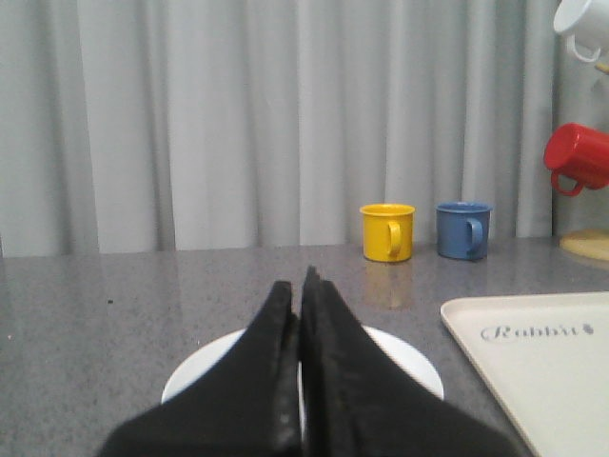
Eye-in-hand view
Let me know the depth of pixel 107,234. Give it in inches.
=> 30 in.
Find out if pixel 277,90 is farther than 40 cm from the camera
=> Yep.
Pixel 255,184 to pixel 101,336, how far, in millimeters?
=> 358 mm.
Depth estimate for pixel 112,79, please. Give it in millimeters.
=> 701 mm.
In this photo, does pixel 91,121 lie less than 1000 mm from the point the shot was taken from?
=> Yep.
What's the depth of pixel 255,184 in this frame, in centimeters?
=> 75 cm.
